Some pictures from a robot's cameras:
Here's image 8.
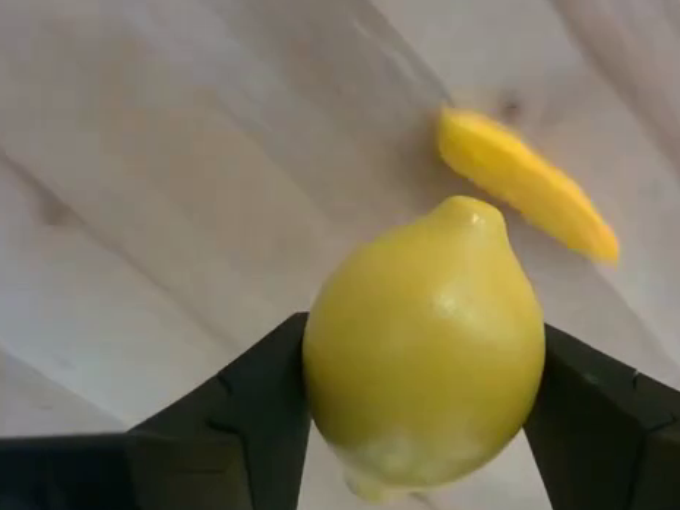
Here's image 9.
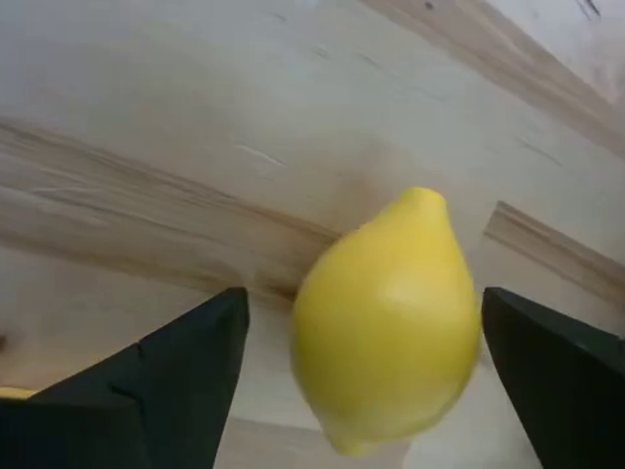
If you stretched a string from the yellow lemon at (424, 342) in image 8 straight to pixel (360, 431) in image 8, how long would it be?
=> 1.9 centimeters
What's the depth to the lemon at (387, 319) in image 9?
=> 8.9 centimeters
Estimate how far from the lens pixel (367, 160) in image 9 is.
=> 11.0 centimeters
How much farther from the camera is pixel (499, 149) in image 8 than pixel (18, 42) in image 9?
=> 2.9 centimeters
